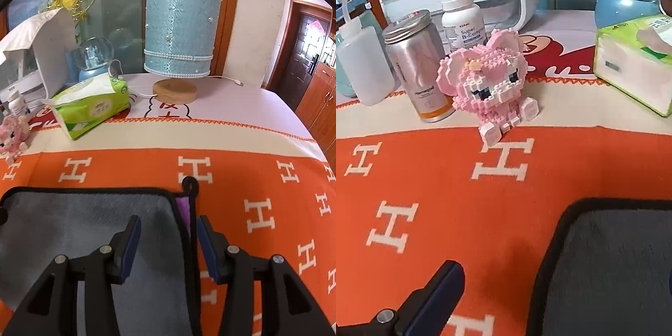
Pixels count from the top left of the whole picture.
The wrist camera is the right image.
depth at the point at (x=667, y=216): 14.8 centimeters
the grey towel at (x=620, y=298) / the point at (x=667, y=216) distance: 6.9 centimeters
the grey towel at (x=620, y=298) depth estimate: 12.7 centimeters
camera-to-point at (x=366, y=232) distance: 20.7 centimeters
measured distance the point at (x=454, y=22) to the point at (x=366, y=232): 24.4 centimeters
